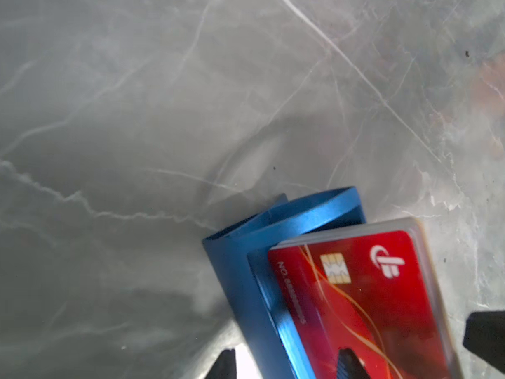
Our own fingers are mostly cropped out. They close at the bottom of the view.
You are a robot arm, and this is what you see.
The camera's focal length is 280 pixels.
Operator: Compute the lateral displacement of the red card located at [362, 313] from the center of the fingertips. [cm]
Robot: 2.5 cm to the right
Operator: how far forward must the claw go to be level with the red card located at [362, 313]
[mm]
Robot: about 7 mm
